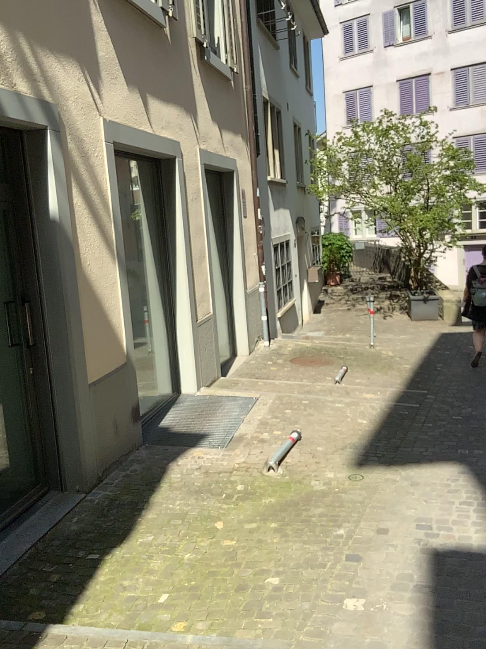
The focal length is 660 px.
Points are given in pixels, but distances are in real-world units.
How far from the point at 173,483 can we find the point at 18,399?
1.24 metres

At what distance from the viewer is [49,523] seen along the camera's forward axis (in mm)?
4181

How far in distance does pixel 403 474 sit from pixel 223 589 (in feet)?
6.07

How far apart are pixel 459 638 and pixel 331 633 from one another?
499 mm

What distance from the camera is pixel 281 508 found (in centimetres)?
416

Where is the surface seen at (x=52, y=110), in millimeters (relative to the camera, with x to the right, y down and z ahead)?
(-1250, -1403, 4318)

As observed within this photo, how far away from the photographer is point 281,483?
15.1 feet

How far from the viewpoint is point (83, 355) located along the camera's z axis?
183 inches

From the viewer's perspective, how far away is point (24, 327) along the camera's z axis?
4.50 m

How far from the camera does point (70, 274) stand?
449cm

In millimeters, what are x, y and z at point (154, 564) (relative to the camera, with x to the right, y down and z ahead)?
(-468, 1269, 3569)

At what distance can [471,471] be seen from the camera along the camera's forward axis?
15.1ft

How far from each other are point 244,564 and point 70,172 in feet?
9.17

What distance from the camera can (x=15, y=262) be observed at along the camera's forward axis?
14.6ft

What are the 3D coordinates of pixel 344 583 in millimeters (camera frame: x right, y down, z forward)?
(476, 1213, 3159)

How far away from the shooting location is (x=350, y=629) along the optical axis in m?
2.76
